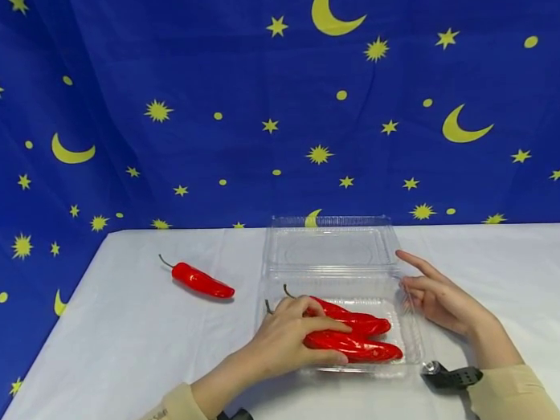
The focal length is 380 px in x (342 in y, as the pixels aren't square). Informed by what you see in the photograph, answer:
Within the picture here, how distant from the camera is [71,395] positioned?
19.32 inches

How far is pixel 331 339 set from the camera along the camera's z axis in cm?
45.8

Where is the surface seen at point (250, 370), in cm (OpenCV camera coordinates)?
(-3.3, 19.8, 40.6)

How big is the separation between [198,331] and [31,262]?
10.62 inches

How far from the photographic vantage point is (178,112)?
22.88 inches

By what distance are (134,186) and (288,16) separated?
15.61 inches

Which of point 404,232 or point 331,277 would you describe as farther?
point 404,232

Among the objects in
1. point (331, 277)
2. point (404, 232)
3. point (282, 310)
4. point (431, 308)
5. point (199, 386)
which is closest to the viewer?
point (199, 386)

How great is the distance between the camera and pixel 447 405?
1.548 feet

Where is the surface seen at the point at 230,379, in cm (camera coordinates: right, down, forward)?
(-5.4, 20.5, 39.8)

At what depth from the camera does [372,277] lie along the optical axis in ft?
2.088

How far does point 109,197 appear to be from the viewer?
0.717m

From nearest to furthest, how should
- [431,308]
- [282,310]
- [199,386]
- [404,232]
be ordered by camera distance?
[199,386]
[282,310]
[431,308]
[404,232]

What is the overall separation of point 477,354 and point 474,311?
2.46 inches

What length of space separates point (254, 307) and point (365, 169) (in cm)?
32.3

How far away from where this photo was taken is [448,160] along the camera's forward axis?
0.653m

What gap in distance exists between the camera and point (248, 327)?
1.884 feet

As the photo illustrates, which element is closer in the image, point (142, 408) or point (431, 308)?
point (142, 408)

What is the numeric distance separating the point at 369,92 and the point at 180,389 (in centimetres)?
50.9

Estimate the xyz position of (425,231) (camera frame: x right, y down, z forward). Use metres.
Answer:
(0.265, 0.045, 0.715)

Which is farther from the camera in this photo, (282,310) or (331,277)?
(331,277)

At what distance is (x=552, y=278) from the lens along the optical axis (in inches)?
24.85

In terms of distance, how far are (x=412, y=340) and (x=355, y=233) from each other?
0.816 ft
